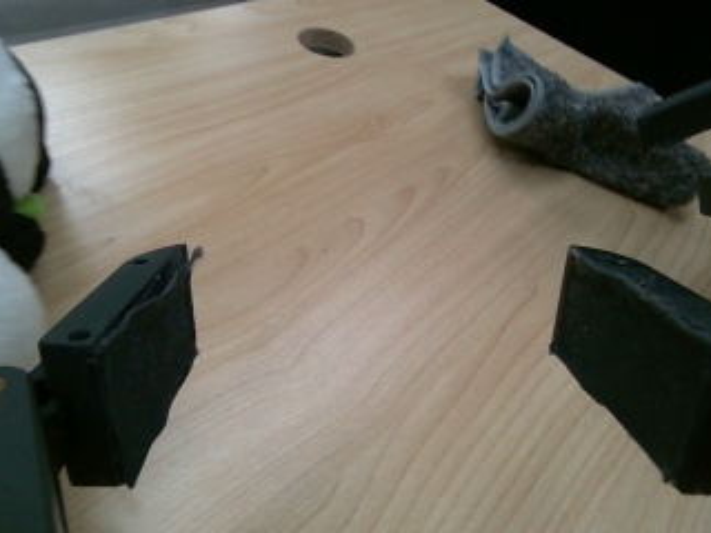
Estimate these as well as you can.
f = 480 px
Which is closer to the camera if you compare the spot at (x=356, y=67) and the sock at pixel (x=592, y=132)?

sock at pixel (x=592, y=132)

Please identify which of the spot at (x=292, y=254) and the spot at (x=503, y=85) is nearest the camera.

spot at (x=292, y=254)

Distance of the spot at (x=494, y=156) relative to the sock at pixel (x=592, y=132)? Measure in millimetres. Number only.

64

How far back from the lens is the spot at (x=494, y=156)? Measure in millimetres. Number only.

350

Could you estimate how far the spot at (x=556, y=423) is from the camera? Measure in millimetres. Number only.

222

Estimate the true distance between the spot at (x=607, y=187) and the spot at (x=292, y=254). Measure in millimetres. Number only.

247

